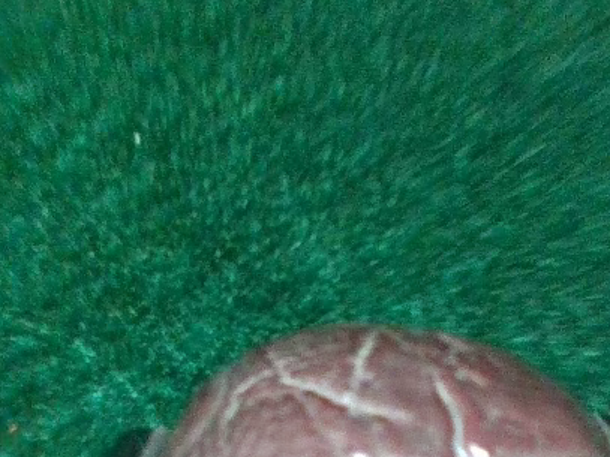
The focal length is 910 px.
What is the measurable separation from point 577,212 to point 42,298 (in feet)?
0.337

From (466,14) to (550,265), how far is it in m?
0.051

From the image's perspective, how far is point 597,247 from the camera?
0.175 meters

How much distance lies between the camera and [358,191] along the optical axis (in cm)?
17.4

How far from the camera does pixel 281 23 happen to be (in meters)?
0.174

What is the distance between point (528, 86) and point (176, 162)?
69 mm

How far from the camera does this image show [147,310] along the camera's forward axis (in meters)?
0.173

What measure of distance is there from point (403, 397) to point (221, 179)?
0.309 ft

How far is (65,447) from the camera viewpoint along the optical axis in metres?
0.172

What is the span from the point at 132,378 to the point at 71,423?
1.4 cm

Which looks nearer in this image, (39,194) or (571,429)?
(571,429)

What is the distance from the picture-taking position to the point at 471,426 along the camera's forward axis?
0.085m

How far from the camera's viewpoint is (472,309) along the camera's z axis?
17.4 centimetres

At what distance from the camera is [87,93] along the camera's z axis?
17.3cm

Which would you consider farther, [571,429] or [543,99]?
[543,99]

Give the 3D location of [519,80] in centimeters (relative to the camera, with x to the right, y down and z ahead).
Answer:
(4.1, -2.9, 17.5)

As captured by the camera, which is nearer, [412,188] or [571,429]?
[571,429]

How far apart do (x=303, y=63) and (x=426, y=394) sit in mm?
100

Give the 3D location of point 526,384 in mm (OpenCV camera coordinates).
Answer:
(23, 16, 92)

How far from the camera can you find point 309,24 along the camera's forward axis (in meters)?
0.175

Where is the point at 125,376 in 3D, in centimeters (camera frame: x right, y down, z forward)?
(-3.4, 2.8, 17.2)
